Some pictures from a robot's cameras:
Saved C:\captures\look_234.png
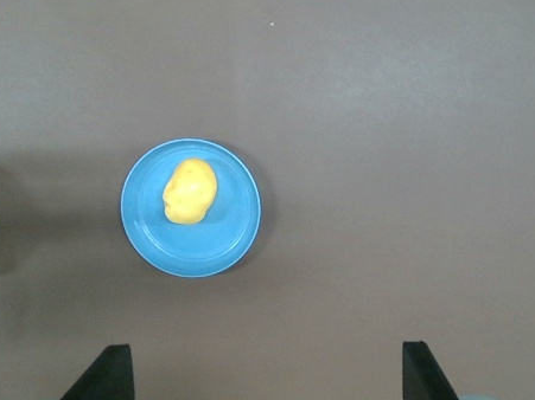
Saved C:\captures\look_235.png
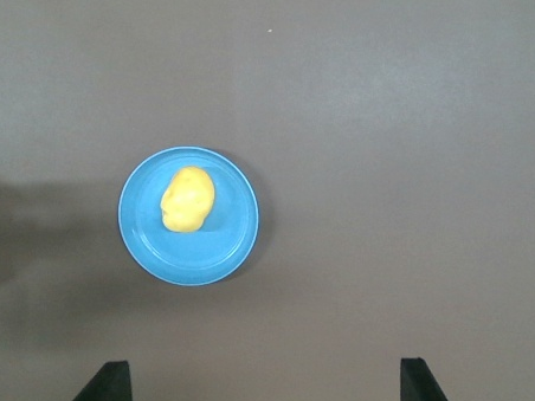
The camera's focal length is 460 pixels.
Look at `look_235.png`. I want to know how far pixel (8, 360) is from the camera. Approximately 732 mm
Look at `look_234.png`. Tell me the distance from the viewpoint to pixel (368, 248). Approximately 669 mm
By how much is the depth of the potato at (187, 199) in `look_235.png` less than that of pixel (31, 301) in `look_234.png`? 119 mm
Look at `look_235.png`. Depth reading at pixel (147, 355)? Approximately 712 mm
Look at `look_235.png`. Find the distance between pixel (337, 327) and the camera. Approximately 682 mm
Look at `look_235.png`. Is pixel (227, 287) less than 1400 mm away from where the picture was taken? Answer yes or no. Yes
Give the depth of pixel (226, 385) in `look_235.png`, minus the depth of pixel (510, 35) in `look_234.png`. 102 mm
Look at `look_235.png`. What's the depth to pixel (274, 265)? Approximately 677 mm
